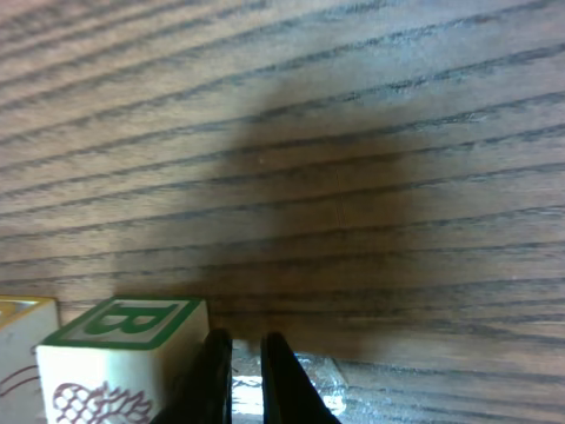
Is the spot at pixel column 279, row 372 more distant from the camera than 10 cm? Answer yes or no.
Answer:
No
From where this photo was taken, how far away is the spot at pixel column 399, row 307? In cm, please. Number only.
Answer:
9.7
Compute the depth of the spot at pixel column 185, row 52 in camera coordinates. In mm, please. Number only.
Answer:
94
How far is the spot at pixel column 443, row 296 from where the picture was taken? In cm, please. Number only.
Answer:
9.5
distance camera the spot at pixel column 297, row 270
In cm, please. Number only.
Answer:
9.9
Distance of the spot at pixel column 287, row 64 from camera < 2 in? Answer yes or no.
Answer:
No
